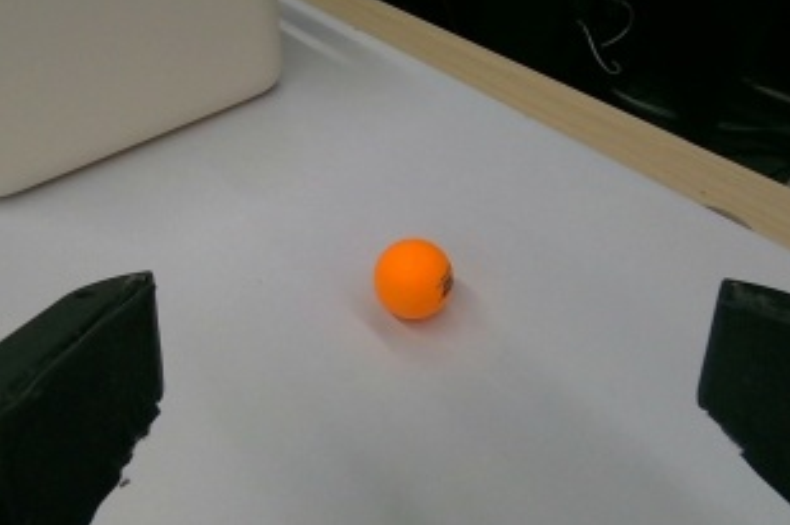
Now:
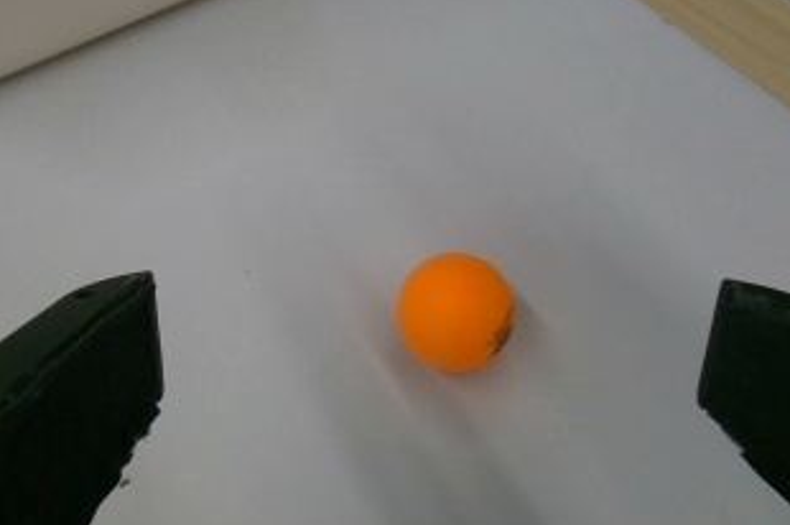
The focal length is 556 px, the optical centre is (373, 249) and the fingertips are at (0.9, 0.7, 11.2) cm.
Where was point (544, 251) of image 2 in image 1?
[469, 250]
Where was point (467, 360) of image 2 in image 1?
[424, 304]
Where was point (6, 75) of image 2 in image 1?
[62, 173]
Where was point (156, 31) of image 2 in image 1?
[172, 143]
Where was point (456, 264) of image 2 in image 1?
[409, 241]
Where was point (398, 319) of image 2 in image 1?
[373, 285]
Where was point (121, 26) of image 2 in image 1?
[148, 138]
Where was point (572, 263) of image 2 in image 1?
[489, 255]
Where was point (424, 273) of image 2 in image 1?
[388, 250]
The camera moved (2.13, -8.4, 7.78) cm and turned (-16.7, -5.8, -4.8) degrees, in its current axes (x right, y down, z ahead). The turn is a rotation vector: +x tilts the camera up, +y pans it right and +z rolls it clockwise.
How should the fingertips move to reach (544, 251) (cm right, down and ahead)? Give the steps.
Match in image 1: (469, 250)
Lens distortion: small
Corrected for the turn = (469, 250) rotated by (16.7, 5.8, 4.8) degrees = (541, 93)
Shift in y = 93 - 251 = -158 px
Pixels from centre = 93 - 249 = -156 px
Depth = (focal length * move down - pixels from centre * move ahead) / shift = (556 * (-8.4) - (-156) * 7.78) / (-158) = (-4670.4 - (-1213.68)) / (-158) = -3456.72 / (-158) = 21.9 cm
Right of the camera = (x - centre x) * depth / focal length = (544 - 373) * 21.9 / 556 = 6.7 cm
Down from the camera = (y - centre y) * depth / focal length = (251 - 249) * 21.9 / 556 = 0.1 cm
From the fingertips = (right, down, depth) - fingertips = (6.7, 0.1, 21.9) - (0.9, 0.7, 11.2) = (5.8, -0.6, 10.7) cm
Between the fingers? no
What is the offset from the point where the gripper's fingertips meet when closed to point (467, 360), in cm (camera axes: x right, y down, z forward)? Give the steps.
Match in image 1: (424, 304)
Lens distortion: small
Corrected for the turn = (424, 304) rotated by (16.7, 5.8, 4.8) degrees = (485, 147)
Shift in y = 147 - 360 = -213 px
Pixels from centre = 147 - 249 = -102 px
Depth = (focal length * move down - pixels from centre * move ahead) / shift = (556 * (-8.4) - (-102) * 7.78) / (-213) = (-4670.4 - (-793.56)) / (-213) = -3876.84 / (-213) = 18.2 cm
Right of the camera = (x - centre x) * depth / focal length = (467 - 373) * 18.2 / 556 = 3.1 cm
Down from the camera = (y - centre y) * depth / focal length = (360 - 249) * 18.2 / 556 = 3.6 cm
From the fingertips = (right, down, depth) - fingertips = (3.1, 3.6, 18.2) - (0.9, 0.7, 11.2) = (2.2, 2.9, 7.0) cm
Between the fingers? no
